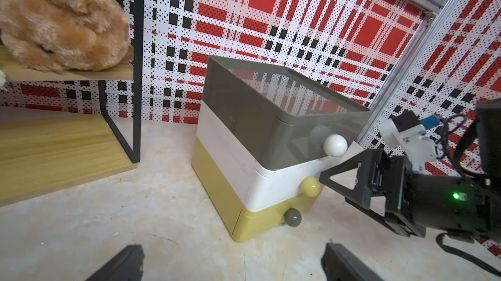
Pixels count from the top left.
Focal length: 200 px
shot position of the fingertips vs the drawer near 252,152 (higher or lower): lower
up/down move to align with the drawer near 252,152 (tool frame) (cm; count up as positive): -3.3
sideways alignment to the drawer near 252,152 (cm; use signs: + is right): 2.6
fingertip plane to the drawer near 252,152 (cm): 15.5
